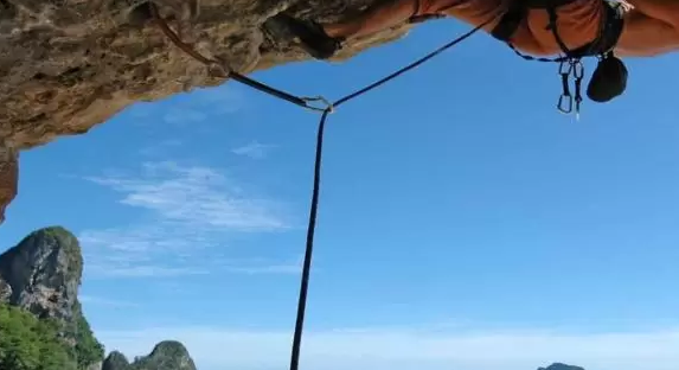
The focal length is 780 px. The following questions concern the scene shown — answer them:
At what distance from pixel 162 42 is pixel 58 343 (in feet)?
245

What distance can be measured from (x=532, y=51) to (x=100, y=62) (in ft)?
7.70

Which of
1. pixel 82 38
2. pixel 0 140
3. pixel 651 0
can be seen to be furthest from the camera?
pixel 0 140

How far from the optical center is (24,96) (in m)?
4.65

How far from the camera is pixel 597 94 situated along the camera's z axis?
12.4 feet

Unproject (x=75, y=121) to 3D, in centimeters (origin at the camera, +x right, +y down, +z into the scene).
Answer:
(-163, -40, 508)

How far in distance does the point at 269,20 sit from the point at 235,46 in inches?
11.7

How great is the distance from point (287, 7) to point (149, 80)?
3.52 feet

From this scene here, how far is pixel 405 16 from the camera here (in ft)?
12.4

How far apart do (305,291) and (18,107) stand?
91.4 inches

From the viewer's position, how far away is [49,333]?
68.9m

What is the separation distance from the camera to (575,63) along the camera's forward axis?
374 centimetres

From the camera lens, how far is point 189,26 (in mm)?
3970

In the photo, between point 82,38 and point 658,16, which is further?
point 82,38

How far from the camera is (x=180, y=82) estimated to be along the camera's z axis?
475 cm

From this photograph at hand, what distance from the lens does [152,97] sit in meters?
4.97

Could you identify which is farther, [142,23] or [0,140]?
[0,140]

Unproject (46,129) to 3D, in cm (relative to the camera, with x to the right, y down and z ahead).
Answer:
(-181, -34, 509)

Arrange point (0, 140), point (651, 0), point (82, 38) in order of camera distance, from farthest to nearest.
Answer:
point (0, 140), point (82, 38), point (651, 0)

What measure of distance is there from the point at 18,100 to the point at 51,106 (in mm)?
183

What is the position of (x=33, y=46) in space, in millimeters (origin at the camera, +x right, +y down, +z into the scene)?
(-1562, -713, 4227)

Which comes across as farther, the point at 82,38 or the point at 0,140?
the point at 0,140

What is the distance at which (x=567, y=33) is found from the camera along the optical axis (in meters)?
3.54
